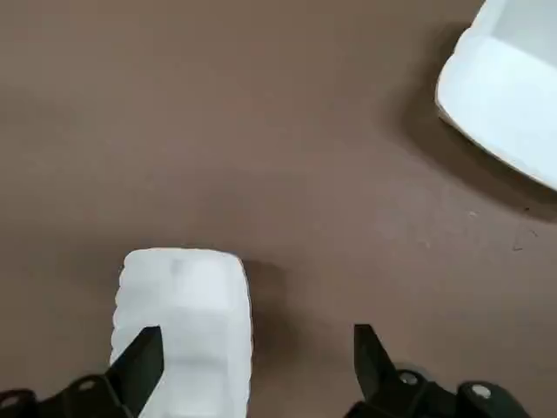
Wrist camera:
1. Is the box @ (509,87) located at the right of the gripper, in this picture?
Yes
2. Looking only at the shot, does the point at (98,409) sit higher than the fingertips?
No
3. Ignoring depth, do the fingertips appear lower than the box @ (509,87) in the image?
Yes
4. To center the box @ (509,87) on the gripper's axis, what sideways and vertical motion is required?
17.1cm to the right, 13.1cm up
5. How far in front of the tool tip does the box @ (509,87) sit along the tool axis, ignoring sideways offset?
9.7cm
